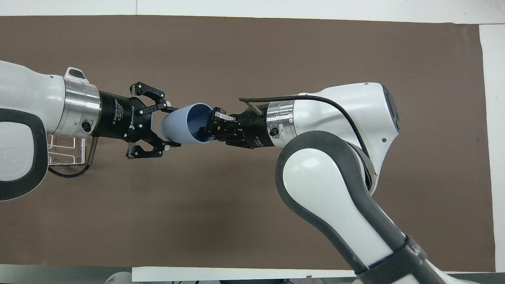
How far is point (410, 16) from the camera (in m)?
0.89
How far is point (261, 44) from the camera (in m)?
0.88
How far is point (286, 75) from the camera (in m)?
0.88
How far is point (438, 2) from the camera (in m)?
0.90
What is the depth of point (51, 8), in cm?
89.8
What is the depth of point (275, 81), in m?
0.87
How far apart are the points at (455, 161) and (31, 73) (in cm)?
106.4
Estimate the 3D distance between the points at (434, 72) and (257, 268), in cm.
84.4
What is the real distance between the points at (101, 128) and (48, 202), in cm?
60.3
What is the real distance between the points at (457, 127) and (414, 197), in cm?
26.2
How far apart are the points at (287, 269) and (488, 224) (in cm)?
64.2
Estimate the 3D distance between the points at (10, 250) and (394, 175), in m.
1.20
